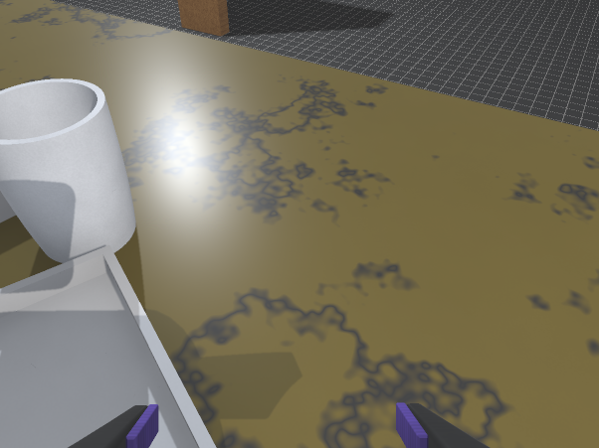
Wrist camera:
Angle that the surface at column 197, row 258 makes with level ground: 0 degrees
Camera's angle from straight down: 47 degrees
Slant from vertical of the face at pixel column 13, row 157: 0 degrees
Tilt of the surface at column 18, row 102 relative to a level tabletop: 90 degrees
